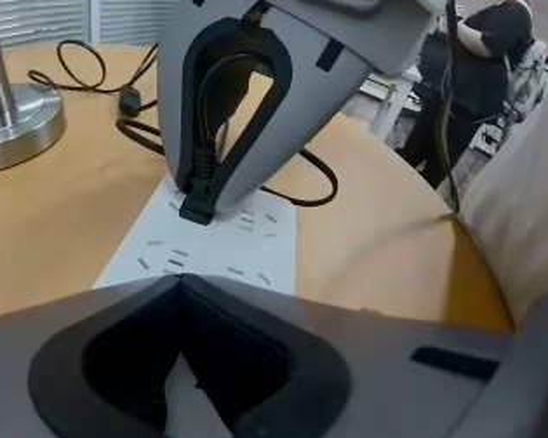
Q: Can you measure the point at (30,63) to the point at (183,254) (inches)? Number only.
A: 18.1
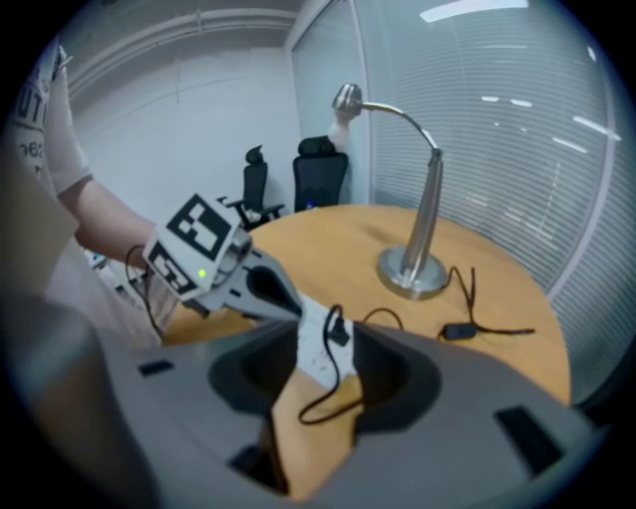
Q: Can you measure the point at (246,127) to the point at (199,260) (inches)? Number only.
A: 79.3
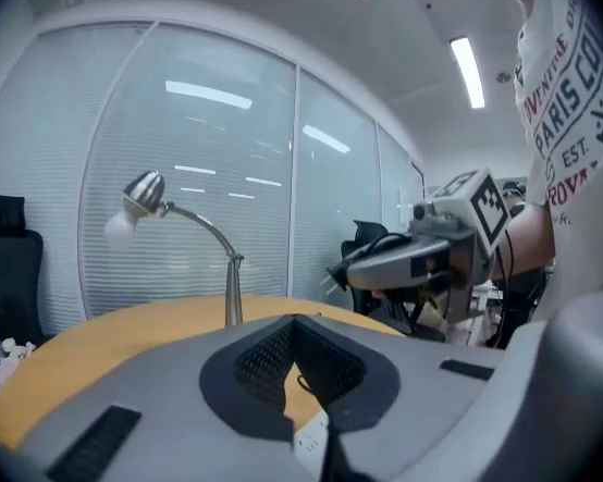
Q: Can you measure the point at (349,118) to the point at (269,168) (inches)? Number only.
A: 41.9
